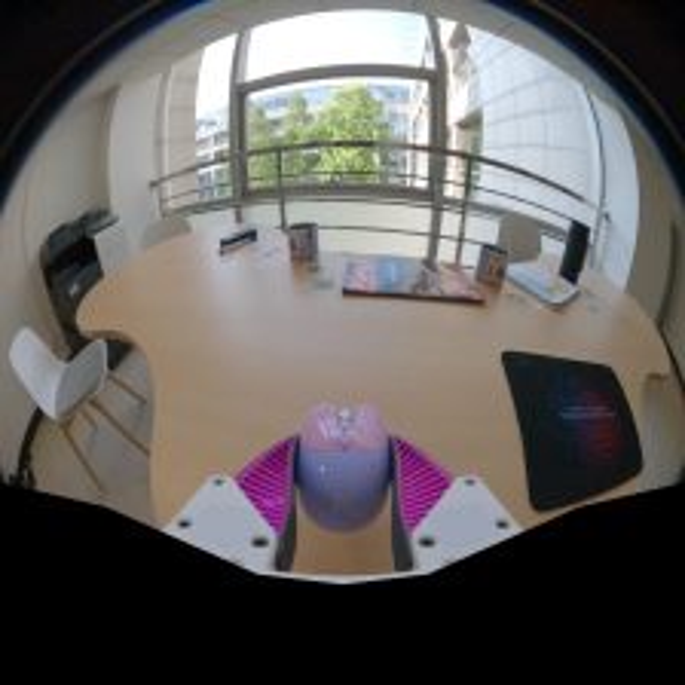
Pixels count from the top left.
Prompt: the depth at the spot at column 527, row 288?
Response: about 0.521 metres

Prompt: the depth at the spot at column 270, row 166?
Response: about 1.651 metres

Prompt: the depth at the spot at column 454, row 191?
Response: about 1.522 metres

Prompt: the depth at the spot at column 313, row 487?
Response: about 0.112 metres

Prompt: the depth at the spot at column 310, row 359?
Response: about 0.348 metres

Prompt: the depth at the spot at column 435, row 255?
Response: about 1.822 metres

